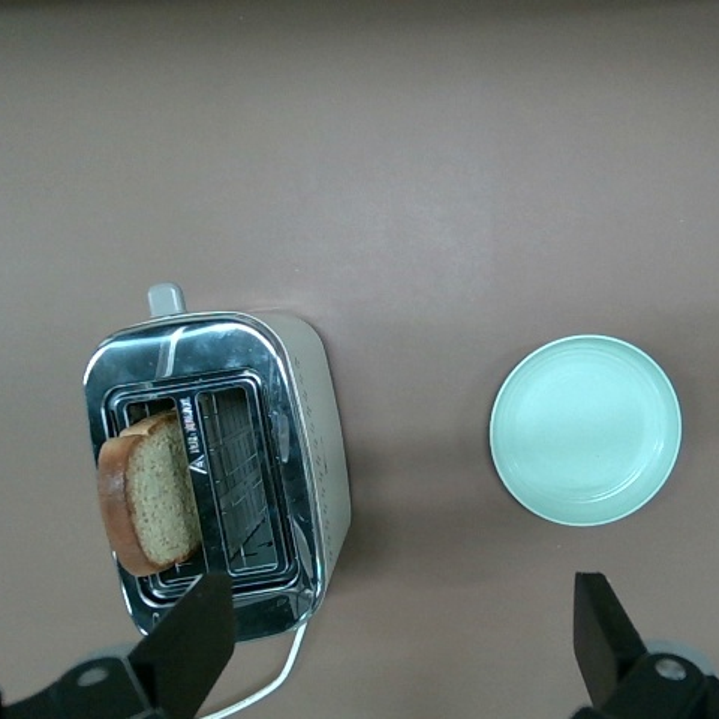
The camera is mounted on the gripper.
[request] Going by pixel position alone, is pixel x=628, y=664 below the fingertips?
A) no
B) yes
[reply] B)
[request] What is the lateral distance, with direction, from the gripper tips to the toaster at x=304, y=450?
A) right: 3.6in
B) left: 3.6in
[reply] B)
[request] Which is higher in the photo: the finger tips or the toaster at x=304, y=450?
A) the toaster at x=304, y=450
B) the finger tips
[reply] A)
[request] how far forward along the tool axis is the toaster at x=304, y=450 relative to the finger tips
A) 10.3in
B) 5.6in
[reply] A)
